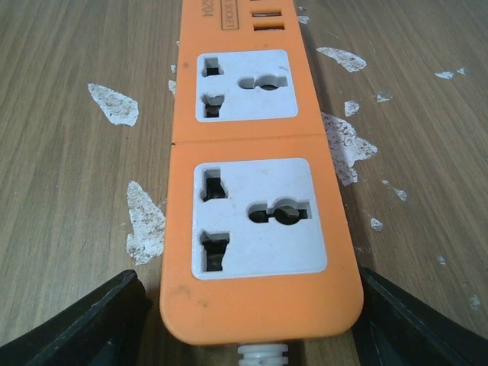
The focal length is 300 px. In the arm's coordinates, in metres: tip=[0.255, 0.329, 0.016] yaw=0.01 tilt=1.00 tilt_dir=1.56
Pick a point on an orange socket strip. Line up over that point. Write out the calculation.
Orange socket strip: at (209, 308)
Where the gripper would land: (246, 286)
Gap right in the image ~ -0.009 m
Gap up in the image ~ -0.011 m
Image right, in the arm's axes = (cos(yaw), sin(yaw)) = (cos(0.01), sin(0.01)) = (1.000, 0.010)
Image up, in the arm's axes = (-sin(yaw), cos(yaw)) = (-0.010, 1.000)
Move = gap right * image right + gap up * image up = -0.009 * (1.000, 0.010) + (-0.011) * (-0.010, 1.000) = (-0.009, -0.011) m
New position = tip + move = (0.255, 0.329) + (-0.009, -0.011) = (0.246, 0.318) m
Distance to move = sqrt((-0.009)**2 + (-0.011)**2) = 0.014 m
Lined up to begin with (within 0.02 m)? 0.014 < 0.02, so yes
